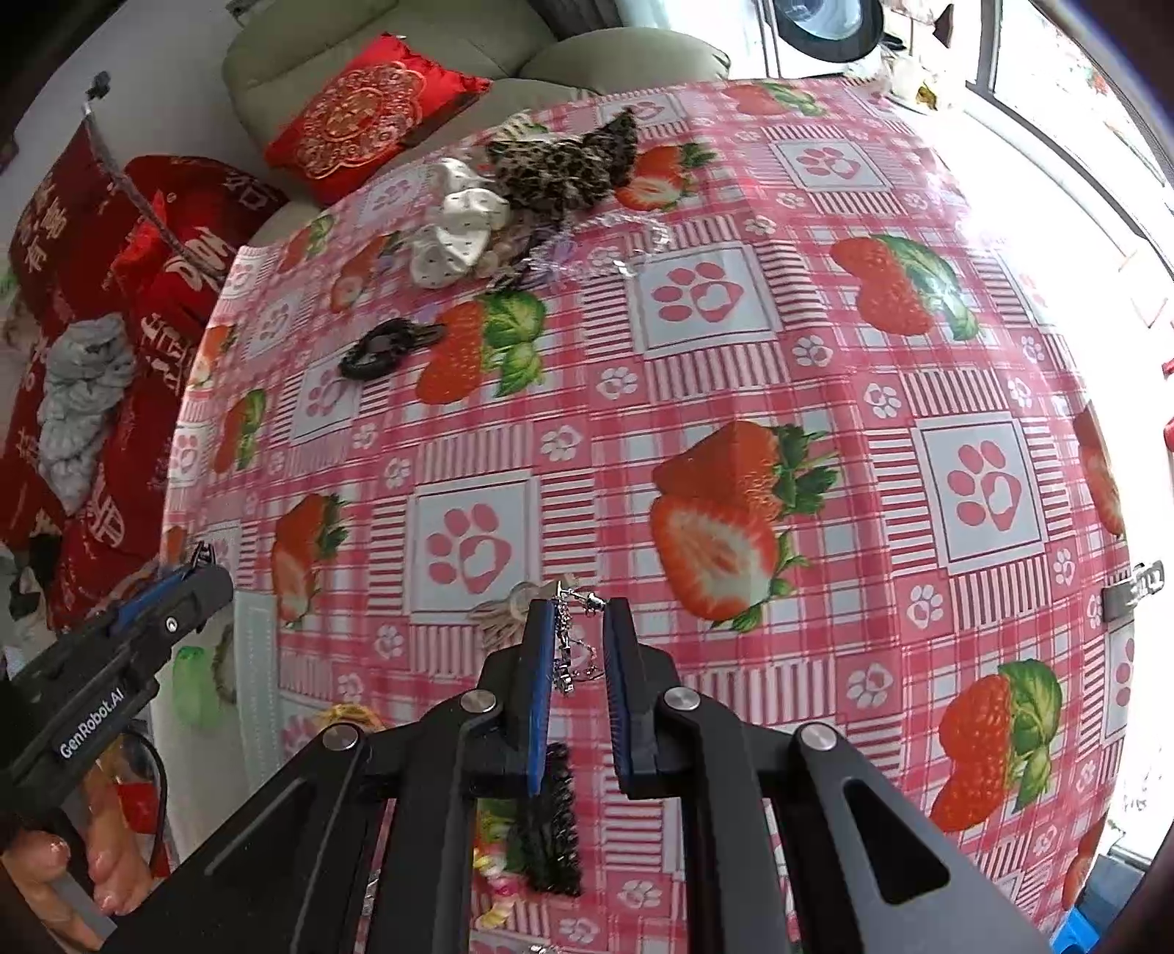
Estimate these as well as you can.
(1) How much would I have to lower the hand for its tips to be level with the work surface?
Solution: 5.8 centimeters.
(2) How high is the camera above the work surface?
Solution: 18.6 centimeters.
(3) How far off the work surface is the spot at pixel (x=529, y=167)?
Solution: 3.6 centimeters.
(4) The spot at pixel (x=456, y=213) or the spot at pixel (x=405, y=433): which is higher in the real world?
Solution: The spot at pixel (x=456, y=213).
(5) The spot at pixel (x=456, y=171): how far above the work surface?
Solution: 5.0 centimeters.
